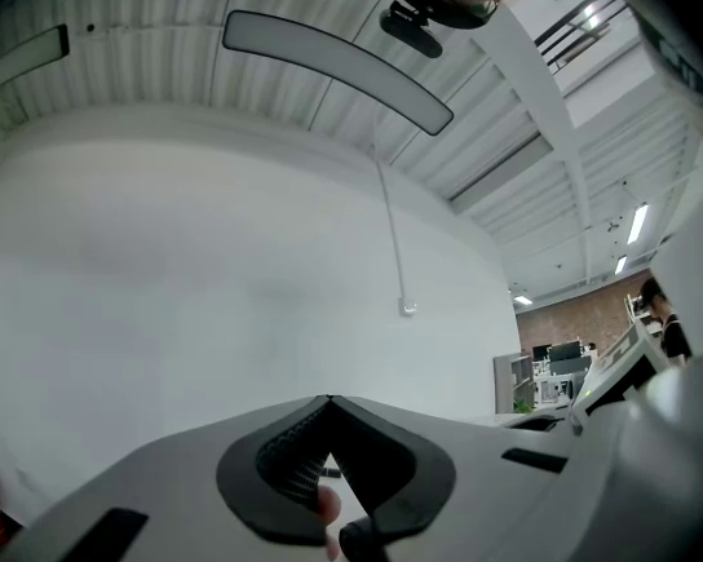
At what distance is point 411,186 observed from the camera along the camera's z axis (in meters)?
1.592

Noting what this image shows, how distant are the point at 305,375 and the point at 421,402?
24.34 inches

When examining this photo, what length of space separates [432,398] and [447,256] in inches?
40.49

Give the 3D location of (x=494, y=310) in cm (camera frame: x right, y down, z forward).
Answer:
(134.8, 25.2, 163.3)

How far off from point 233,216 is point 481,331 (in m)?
1.766

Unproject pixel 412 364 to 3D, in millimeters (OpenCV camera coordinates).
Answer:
(308, 406, 892)

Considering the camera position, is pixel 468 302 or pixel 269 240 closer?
pixel 269 240

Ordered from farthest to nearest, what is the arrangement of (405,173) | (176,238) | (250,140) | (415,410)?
(405,173) > (250,140) > (415,410) > (176,238)

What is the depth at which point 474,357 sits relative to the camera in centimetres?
120.9

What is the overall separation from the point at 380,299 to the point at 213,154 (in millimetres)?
1115

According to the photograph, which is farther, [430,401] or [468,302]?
[468,302]

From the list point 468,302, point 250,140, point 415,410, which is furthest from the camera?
point 468,302

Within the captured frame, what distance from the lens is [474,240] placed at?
1939mm

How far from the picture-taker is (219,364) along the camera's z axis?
0.493 m

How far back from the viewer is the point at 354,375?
2.359ft

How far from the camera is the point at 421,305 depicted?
1.076 metres

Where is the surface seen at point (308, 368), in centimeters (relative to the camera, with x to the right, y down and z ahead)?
(-15.1, 31.3, 63.8)

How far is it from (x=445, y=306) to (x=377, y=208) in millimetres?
751

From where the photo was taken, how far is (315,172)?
1.051 m

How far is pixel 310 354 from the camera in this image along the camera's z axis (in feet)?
2.172

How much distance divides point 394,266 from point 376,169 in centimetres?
84.1

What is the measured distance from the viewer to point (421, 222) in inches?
56.25

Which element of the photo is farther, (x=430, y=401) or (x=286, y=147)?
(x=286, y=147)
